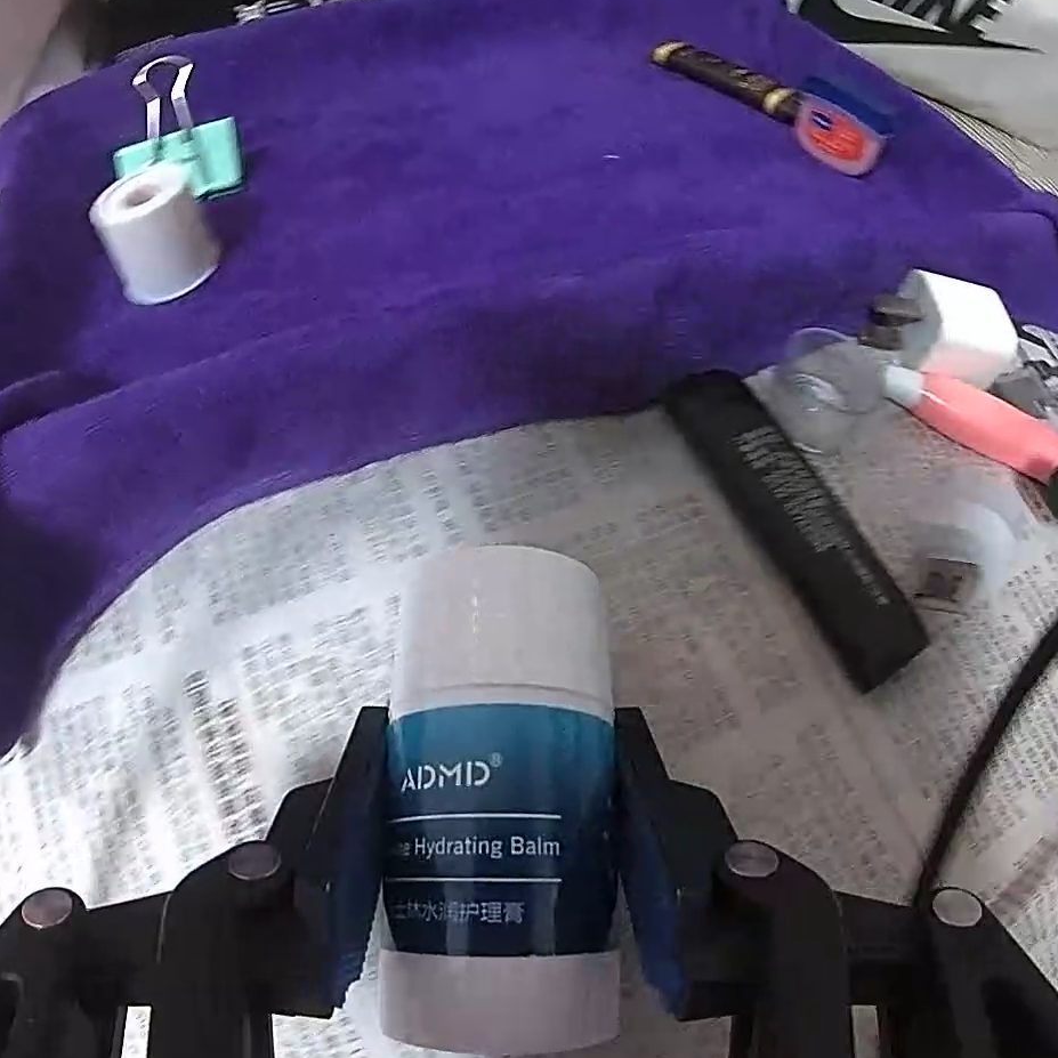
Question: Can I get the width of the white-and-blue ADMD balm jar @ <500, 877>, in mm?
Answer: Just about 32mm.

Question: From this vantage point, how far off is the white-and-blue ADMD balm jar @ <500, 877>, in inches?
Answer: The camera is 3.4in from the white-and-blue ADMD balm jar @ <500, 877>.

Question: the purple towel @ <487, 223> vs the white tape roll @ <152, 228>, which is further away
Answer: Farther: the purple towel

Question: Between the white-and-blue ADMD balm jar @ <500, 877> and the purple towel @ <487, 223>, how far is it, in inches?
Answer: My estimate is 6.7in.

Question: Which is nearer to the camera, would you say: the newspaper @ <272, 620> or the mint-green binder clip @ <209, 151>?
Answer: The newspaper sits closer.

